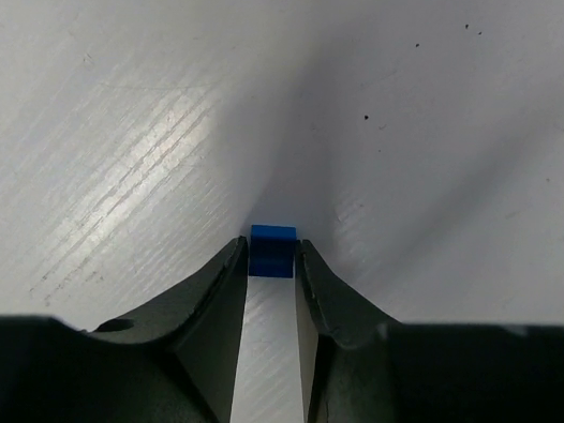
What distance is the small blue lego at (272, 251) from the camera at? 14.7 centimeters
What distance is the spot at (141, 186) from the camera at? 14.3 centimeters
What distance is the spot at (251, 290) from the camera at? 15.7 centimeters
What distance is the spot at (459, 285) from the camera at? 15.7 centimeters
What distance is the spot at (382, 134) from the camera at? 13.8 centimeters
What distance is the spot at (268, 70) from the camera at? 13.1 centimeters
